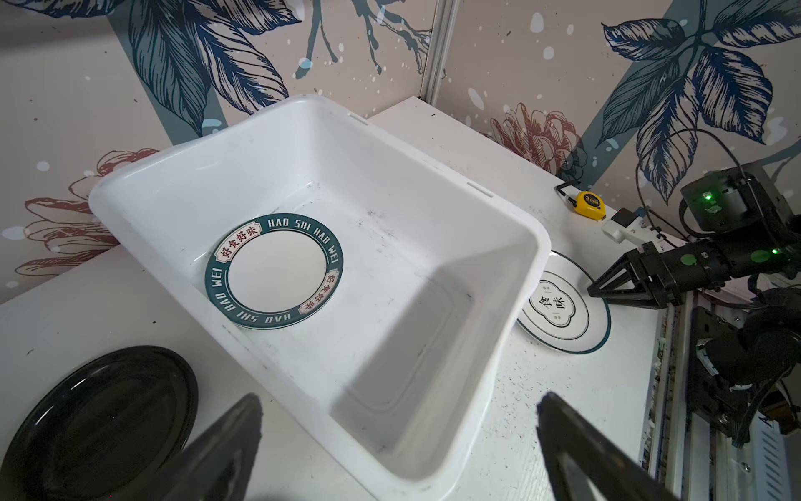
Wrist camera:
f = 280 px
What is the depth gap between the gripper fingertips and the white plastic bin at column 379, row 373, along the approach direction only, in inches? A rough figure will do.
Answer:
Still 8 inches.
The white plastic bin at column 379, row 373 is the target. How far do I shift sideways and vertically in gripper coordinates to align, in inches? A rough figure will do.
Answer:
You'd move 1 inch left and 8 inches down.
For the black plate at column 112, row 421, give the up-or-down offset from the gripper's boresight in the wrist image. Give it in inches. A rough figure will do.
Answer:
Go 8 inches down.
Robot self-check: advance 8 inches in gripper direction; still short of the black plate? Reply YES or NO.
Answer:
NO.
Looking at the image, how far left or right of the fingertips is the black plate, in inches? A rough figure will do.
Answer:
For the black plate: 12 inches left.
